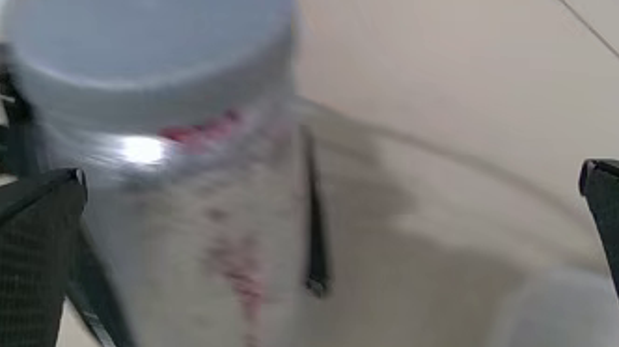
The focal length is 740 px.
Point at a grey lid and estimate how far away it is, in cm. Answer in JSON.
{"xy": [144, 36], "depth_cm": 12.6}
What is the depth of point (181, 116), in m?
0.12
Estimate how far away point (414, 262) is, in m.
0.30
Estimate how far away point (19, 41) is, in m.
0.13
